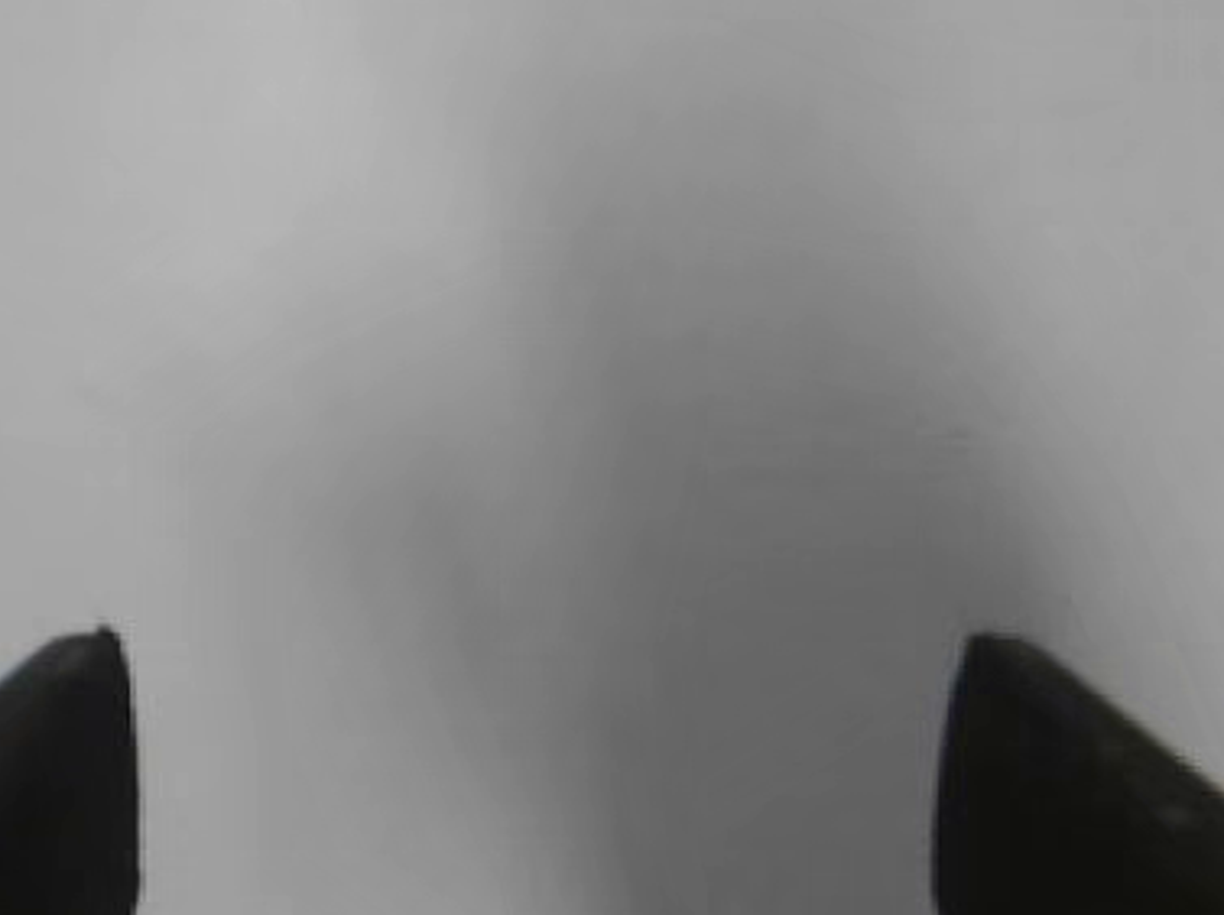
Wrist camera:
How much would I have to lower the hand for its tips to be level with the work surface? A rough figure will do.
Roughly 13 centimetres
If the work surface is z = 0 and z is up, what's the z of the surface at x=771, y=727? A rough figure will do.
Roughly 0 centimetres
